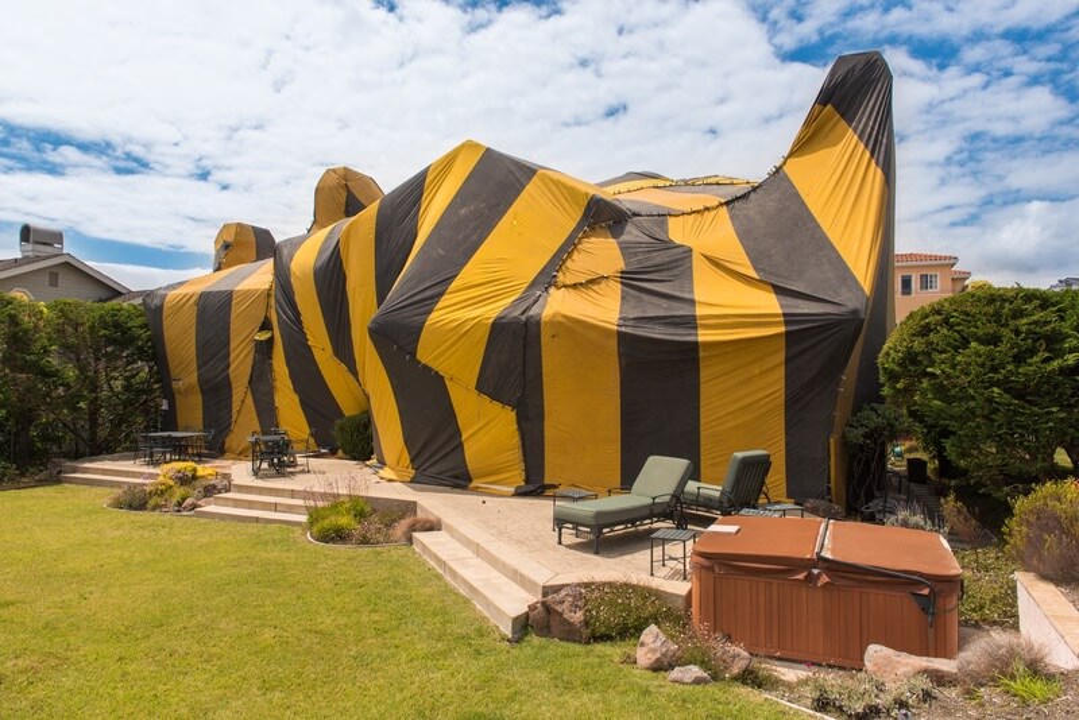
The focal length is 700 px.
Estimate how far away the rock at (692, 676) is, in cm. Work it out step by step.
Edge pixels: (667, 676), (710, 676)
Actual size ≈ 26.7 cm
Size in the image = 710 - 667 = 43 px
Distance from the camera = focal length · actual size / size in the image = 700 · 26.7 / 43 = 434.7 cm
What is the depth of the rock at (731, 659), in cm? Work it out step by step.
Edge pixels: (713, 659), (752, 659)
Actual size ≈ 24.9 cm
Size in the image = 752 - 713 = 39 px
Distance from the camera = focal length · actual size / size in the image = 700 · 24.9 / 39 = 446.9 cm
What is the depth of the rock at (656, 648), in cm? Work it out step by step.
Edge pixels: (655, 624), (655, 671)
Actual size ≈ 30.9 cm
Size in the image = 671 - 624 = 47 px
Distance from the camera = focal length · actual size / size in the image = 700 · 30.9 / 47 = 460.2 cm
